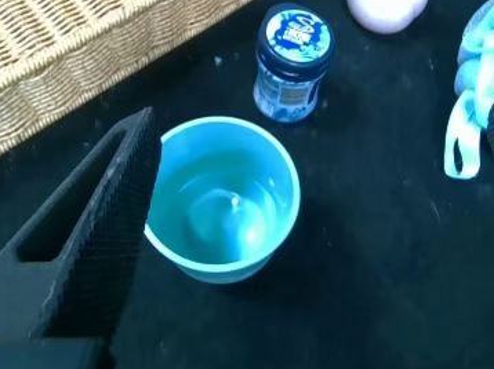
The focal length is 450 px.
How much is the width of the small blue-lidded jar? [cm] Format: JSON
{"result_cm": 4.5}
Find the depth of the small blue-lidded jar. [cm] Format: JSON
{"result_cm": 27.5}
